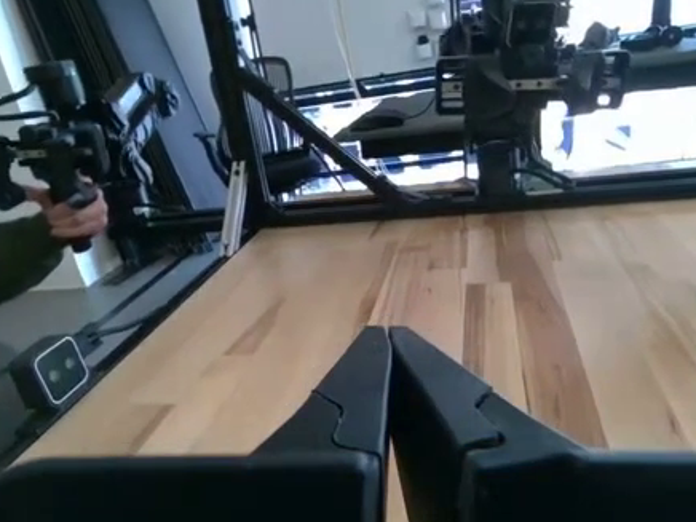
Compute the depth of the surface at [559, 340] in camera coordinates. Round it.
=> 0.41 meters.
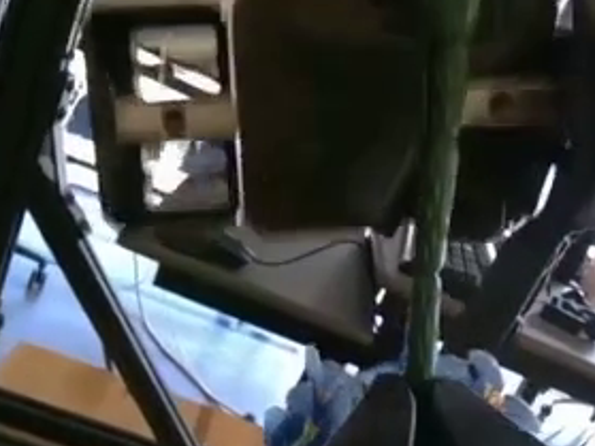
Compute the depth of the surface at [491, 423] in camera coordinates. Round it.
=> 0.08 meters.
